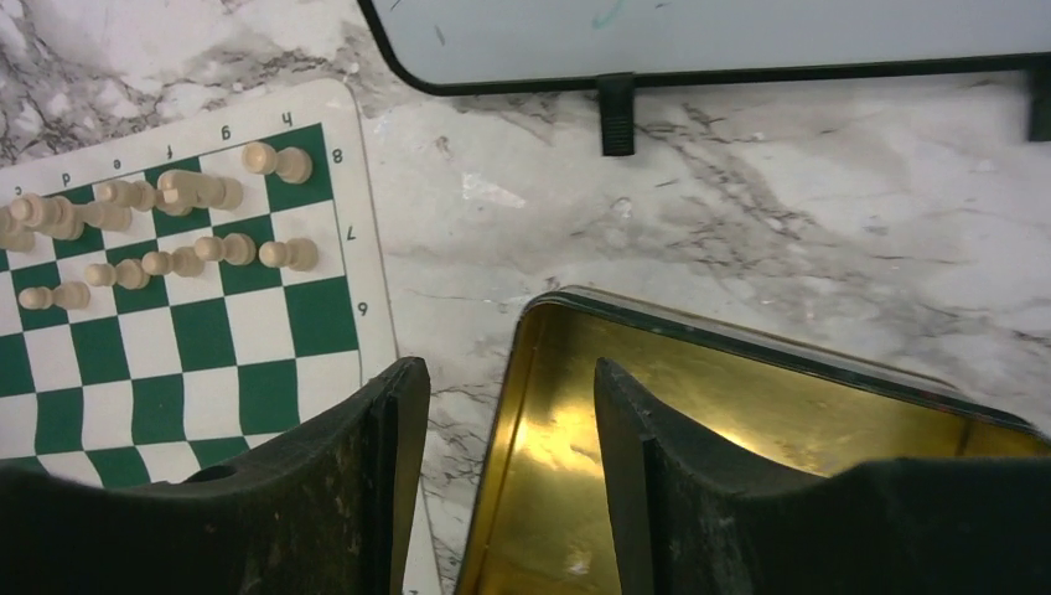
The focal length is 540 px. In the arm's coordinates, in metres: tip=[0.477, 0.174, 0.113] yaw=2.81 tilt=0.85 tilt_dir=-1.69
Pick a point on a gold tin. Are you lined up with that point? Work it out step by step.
Gold tin: at (816, 408)
Going straight down, the gripper lands at: (567, 334)
Gap right in the image ~ 0.101 m
Gap up in the image ~ -0.029 m
Image right, in the arm's axes = (cos(yaw), sin(yaw)) = (cos(2.81), sin(2.81)) = (-0.946, 0.326)
Image up, in the arm's axes = (-sin(yaw), cos(yaw)) = (-0.326, -0.946)
Move = gap right * image right + gap up * image up = 0.101 * (-0.946, 0.326) + (-0.029) * (-0.326, -0.946) = (-0.086, 0.060) m
Goal = tip + move = (0.477, 0.174) + (-0.086, 0.060) = (0.391, 0.234) m
Distance to move = sqrt((-0.086)**2 + 0.060**2) = 0.105 m
Lined up (within 0.02 m)? 0.105 >= 0.02, so no
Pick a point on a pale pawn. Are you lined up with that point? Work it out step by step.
Pale pawn: at (294, 253)
Going straight down, the gripper lands at: (567, 334)
Gap right in the image ~ -0.127 m
Gap up in the image ~ 0.038 m
Image right, in the arm's axes = (cos(yaw), sin(yaw)) = (cos(2.81), sin(2.81)) = (-0.946, 0.326)
Image up, in the arm's axes = (-sin(yaw), cos(yaw)) = (-0.326, -0.946)
Move = gap right * image right + gap up * image up = -0.127 * (-0.946, 0.326) + 0.038 * (-0.326, -0.946) = (0.108, -0.077) m
Goal = tip + move = (0.477, 0.174) + (0.108, -0.077) = (0.585, 0.097) m
Distance to move = sqrt(0.108**2 + (-0.077)**2) = 0.133 m
Lined up (within 0.02 m)? 0.133 >= 0.02, so no
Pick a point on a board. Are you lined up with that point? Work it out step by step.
Board: at (159, 378)
Going straight down, the gripper lands at: (567, 334)
Gap right in the image ~ -0.229 m
Gap up in the image ~ -0.028 m
Image right, in the arm's axes = (cos(yaw), sin(yaw)) = (cos(2.81), sin(2.81)) = (-0.946, 0.326)
Image up, in the arm's axes = (-sin(yaw), cos(yaw)) = (-0.326, -0.946)
Move = gap right * image right + gap up * image up = -0.229 * (-0.946, 0.326) + (-0.028) * (-0.326, -0.946) = (0.226, -0.048) m
Goal = tip + move = (0.477, 0.174) + (0.226, -0.048) = (0.703, 0.126) m
Distance to move = sqrt(0.226**2 + (-0.048)**2) = 0.231 m
Lined up (within 0.02 m)? 0.231 >= 0.02, so no
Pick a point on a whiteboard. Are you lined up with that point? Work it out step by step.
Whiteboard: at (454, 42)
Going straight down, the gripper lands at: (567, 334)
Gap right in the image ~ -0.033 m
Gap up in the image ~ 0.112 m
Image right, in the arm's axes = (cos(yaw), sin(yaw)) = (cos(2.81), sin(2.81)) = (-0.946, 0.326)
Image up, in the arm's axes = (-sin(yaw), cos(yaw)) = (-0.326, -0.946)
Move = gap right * image right + gap up * image up = -0.033 * (-0.946, 0.326) + 0.112 * (-0.326, -0.946) = (-0.005, -0.117) m
Goal = tip + move = (0.477, 0.174) + (-0.005, -0.117) = (0.472, 0.057) m
Distance to move = sqrt((-0.005)**2 + (-0.117)**2) = 0.117 m
Lined up (within 0.02 m)? 0.117 >= 0.02, so no
